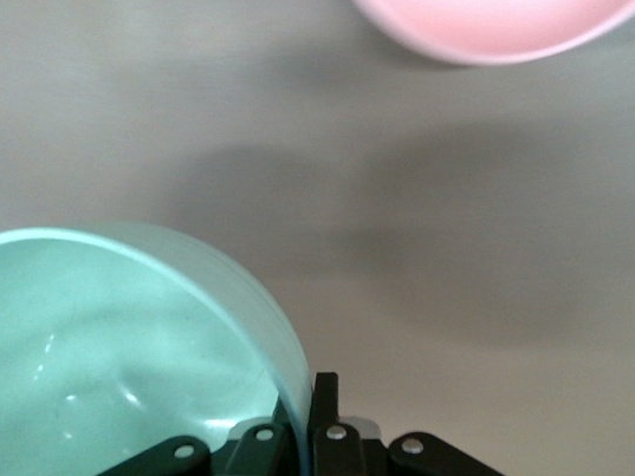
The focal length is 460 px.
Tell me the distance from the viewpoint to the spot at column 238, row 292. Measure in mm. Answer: Looks like 137 mm.
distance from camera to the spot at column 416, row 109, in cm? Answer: The spot at column 416, row 109 sits about 24.3 cm away.
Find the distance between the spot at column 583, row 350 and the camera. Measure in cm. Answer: Depth: 26.9 cm.
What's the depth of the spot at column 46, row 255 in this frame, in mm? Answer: Close to 161 mm.
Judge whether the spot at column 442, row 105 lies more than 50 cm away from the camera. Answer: no
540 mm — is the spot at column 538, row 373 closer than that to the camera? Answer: yes
